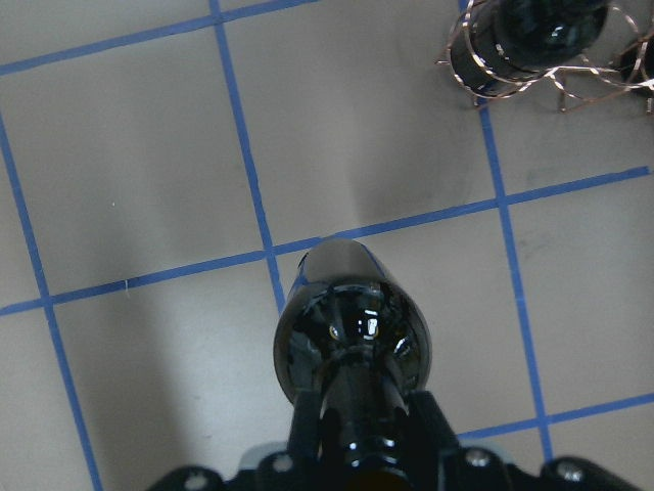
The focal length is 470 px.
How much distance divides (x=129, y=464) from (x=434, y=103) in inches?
19.63

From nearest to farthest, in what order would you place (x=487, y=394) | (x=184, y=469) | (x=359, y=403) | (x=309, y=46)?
(x=184, y=469) < (x=359, y=403) < (x=309, y=46) < (x=487, y=394)

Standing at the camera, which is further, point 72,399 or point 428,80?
point 72,399

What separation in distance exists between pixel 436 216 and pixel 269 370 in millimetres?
238

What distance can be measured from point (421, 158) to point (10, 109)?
419 millimetres

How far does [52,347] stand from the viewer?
497 mm

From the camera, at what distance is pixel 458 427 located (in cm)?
50.3

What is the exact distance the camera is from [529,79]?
36.9cm

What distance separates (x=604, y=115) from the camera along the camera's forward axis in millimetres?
472

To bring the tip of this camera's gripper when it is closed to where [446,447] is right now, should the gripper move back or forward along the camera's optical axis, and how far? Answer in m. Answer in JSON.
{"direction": "back", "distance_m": 0.043}

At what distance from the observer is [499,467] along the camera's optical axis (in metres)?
0.108

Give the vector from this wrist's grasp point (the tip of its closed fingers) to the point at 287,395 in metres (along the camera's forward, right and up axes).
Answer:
(0.048, -0.031, -0.007)

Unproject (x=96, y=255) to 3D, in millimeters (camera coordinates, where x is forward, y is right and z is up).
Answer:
(488, -245, -13)

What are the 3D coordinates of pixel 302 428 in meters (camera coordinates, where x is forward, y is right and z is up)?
(0.127, -0.008, -0.050)

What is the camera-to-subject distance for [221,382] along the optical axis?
1.637 feet

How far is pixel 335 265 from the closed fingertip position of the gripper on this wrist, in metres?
0.094

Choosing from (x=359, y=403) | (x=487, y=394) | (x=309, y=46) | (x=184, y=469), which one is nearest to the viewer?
(x=184, y=469)

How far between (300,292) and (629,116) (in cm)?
43.0

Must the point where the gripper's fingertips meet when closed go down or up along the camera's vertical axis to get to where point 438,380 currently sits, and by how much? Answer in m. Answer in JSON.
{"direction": "down", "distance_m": 0.085}

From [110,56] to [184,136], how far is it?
4.20 inches

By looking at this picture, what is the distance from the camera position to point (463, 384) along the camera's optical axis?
0.498m

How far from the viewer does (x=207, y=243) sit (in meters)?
0.486

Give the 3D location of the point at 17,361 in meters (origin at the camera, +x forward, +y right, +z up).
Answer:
(0.499, -0.335, -0.127)

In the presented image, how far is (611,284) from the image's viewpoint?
1.603 ft

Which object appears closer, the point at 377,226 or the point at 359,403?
the point at 359,403

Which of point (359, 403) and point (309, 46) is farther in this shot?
point (309, 46)

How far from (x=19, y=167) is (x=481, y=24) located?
457 mm
